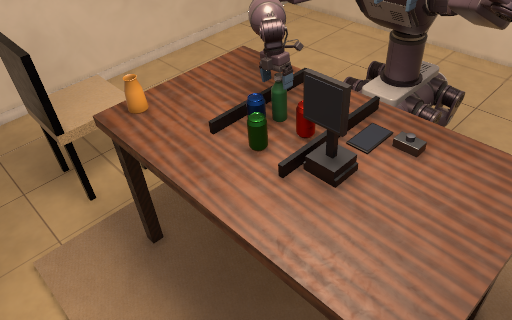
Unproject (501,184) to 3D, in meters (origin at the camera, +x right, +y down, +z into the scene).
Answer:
(0.709, 0.071, 1.201)

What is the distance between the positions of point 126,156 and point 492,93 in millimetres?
2547

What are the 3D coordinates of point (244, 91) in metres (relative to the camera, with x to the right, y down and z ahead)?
(-0.047, -0.279, 1.692)

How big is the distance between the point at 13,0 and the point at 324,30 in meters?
2.540

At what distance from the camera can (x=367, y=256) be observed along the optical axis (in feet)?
3.419

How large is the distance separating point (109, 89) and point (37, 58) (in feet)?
3.486

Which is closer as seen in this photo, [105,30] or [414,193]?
[414,193]

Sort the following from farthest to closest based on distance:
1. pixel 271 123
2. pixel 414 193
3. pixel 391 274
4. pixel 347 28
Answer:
pixel 347 28 → pixel 271 123 → pixel 414 193 → pixel 391 274

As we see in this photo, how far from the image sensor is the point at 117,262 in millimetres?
1995

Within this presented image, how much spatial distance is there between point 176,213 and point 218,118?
0.912 metres

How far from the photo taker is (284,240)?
43.22 inches

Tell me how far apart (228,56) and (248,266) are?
982mm

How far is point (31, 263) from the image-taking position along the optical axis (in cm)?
204.7

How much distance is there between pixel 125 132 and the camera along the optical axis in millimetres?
1525

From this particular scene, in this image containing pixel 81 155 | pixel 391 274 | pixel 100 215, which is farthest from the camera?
pixel 81 155

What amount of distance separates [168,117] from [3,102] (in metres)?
2.053

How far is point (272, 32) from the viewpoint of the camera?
1.295 metres

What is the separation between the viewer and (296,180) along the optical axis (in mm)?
1270

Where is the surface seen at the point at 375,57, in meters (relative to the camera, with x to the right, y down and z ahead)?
(0.990, -0.849, 3.443)

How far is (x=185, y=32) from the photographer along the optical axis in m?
3.802

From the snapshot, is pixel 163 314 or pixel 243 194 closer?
pixel 243 194

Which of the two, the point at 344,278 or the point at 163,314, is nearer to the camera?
the point at 344,278

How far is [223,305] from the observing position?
178.4 cm
